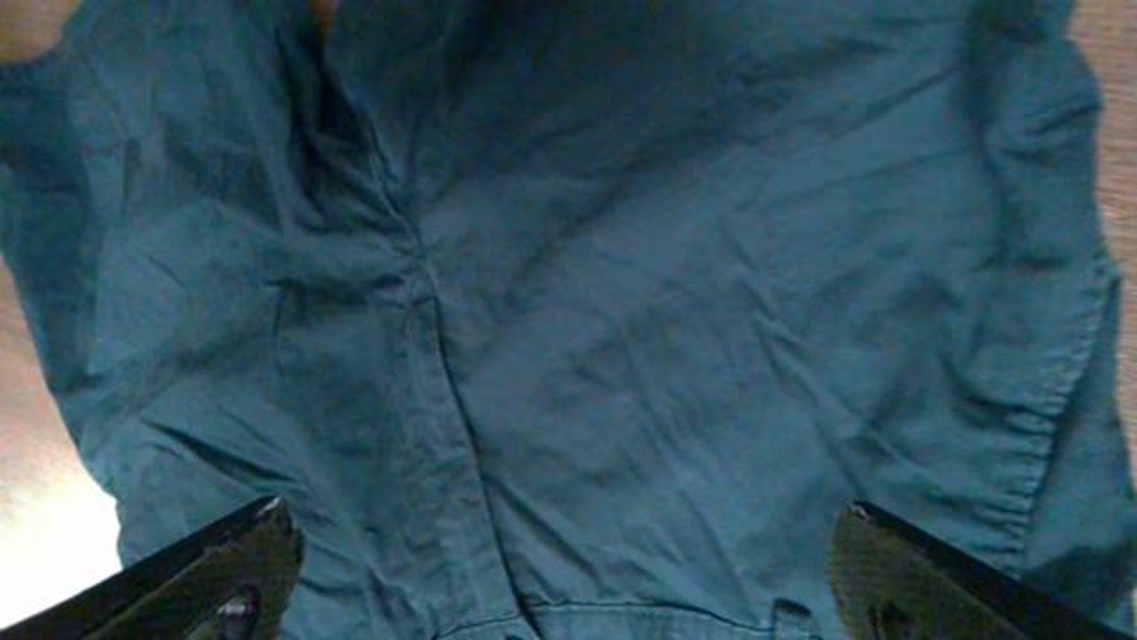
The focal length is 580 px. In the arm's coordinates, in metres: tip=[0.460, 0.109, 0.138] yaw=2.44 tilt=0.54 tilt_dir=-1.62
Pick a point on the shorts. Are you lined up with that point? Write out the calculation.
Shorts: at (604, 304)
Where the gripper would land: (689, 401)
Error right in the image ≈ -0.036 m
Error up in the image ≈ 0.039 m
Image right, in the arm's axes = (cos(yaw), sin(yaw)) = (cos(2.44), sin(2.44)) = (-0.764, 0.645)
Image up, in the arm's axes = (-sin(yaw), cos(yaw)) = (-0.645, -0.764)
Move = error right × image right + error up × image up = -0.036 × (-0.764, 0.645) + 0.039 × (-0.645, -0.764) = (0.002, -0.053) m
Goal = tip + move = (0.460, 0.109) + (0.002, -0.053) = (0.462, 0.056) m
Distance to move = √(0.002² + (-0.053)²) = 0.053 m
Lined up (within 0.02 m)? 0.053 ≥ 0.02, so no
